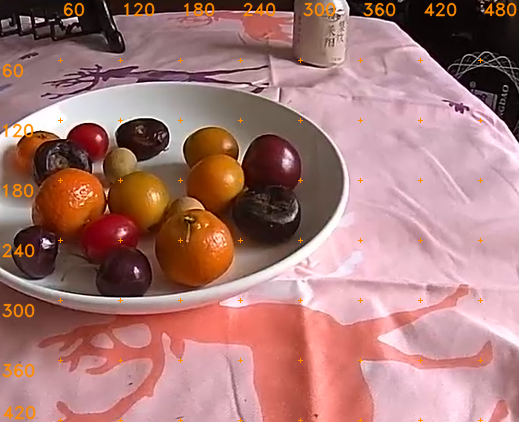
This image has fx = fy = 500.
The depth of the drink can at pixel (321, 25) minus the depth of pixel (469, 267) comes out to 25.0 centimetres.
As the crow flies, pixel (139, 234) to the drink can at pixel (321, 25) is 38.1 centimetres.
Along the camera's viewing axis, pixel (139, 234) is 28.4 centimetres out.
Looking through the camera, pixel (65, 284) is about 25.7 centimetres away.
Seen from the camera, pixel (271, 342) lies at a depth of 24.6 centimetres.
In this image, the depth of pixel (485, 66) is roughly 123.5 centimetres.
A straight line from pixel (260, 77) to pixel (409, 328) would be 34.5 centimetres long.
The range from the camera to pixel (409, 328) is 25.8 centimetres.
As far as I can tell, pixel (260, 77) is 52.4 centimetres from the camera.
